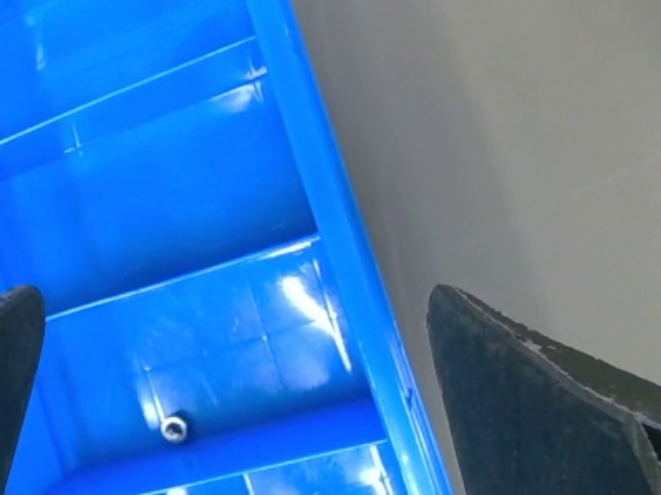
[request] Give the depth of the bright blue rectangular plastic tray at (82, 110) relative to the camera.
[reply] about 28.1 cm
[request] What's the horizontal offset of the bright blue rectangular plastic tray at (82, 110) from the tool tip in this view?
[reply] left 6.8 cm
